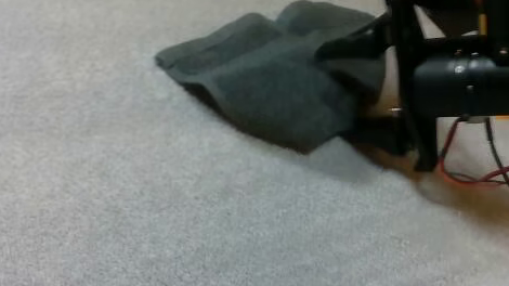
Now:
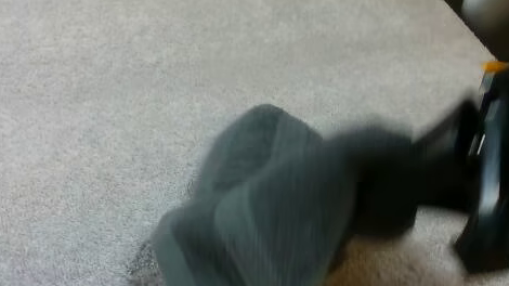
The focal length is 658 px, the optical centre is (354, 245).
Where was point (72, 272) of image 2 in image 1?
out of view
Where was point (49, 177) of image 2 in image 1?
[58, 208]
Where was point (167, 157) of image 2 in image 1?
[174, 191]
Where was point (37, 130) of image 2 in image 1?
[48, 162]
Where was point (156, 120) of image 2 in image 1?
[165, 154]
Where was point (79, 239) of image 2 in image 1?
[86, 271]
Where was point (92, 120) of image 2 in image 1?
[102, 153]
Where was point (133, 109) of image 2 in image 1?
[143, 143]
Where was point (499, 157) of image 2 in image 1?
moved
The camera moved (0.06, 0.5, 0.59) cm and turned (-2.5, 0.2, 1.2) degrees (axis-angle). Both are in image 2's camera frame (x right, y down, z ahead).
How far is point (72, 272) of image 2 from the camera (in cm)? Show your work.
Match in image 1: out of view, so can't triangulate
Depth by eye ≈ 40.9 cm
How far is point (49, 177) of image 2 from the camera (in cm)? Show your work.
Match in image 1: (58, 208)
Lens distortion: small
With the camera's turn undone = (58, 208) rotated by (2.5, -0.2, -1.2) degrees = (53, 185)
Parallax in y = 185 - 177 = 8 px, too small to triangulate
Depth by eye ≈ 44.6 cm
